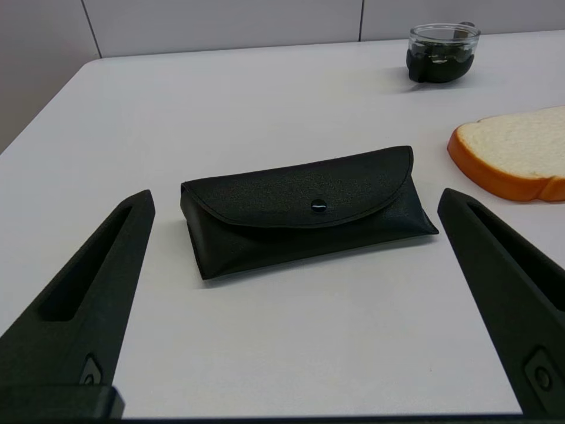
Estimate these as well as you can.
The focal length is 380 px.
From the viewpoint of this photo, the point at 179,77 is 0.511 m away.
Measured from the camera, the point at 354,264 is 0.254 m away.
By my estimate, the point at 15,159 is 0.371 m from the camera.
The point at 207,350 has a depth from the camera of 0.211 m.
The distance from the camera to the point at 389,235 is 0.258 m.
From the viewpoint of this photo, the point at 462,26 is 0.460 m away.
The distance between the lens and the point at 184,189 is 0.260 m.
The distance of the point at 179,77 from the point at 15,159 is about 0.230 m.
